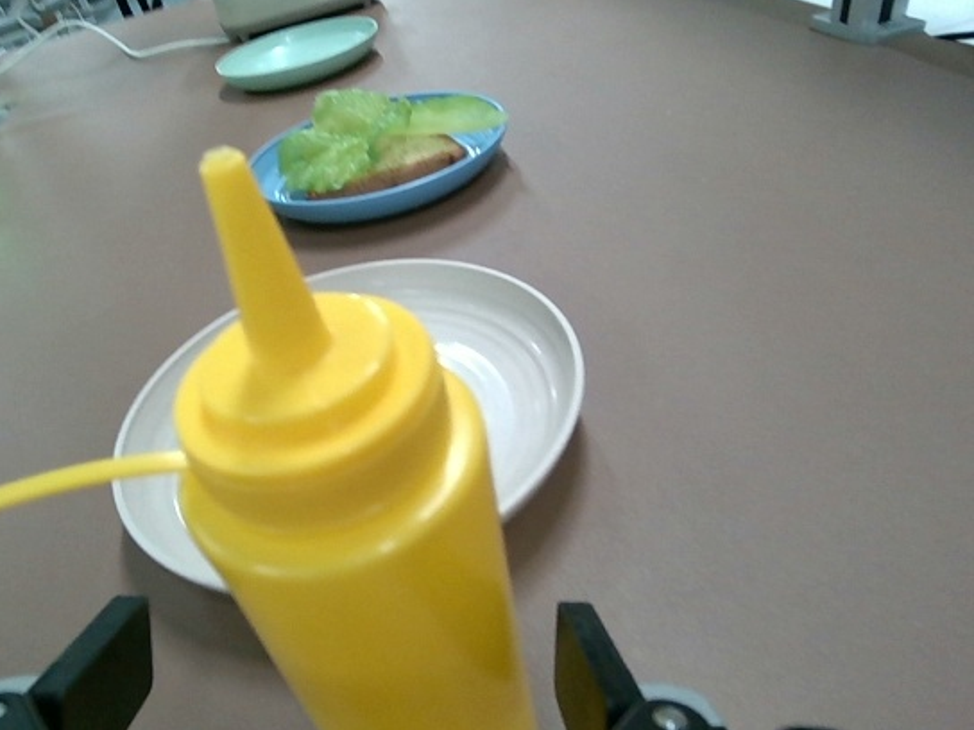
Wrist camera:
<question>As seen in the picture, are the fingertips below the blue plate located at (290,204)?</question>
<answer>yes</answer>
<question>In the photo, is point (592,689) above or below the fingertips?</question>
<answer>below</answer>
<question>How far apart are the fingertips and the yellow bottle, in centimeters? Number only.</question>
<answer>9.0</answer>
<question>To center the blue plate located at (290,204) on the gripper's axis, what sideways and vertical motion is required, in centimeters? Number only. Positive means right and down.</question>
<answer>[-6.4, -13.1]</answer>
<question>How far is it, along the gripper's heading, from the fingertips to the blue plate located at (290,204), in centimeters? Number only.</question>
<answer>32.4</answer>
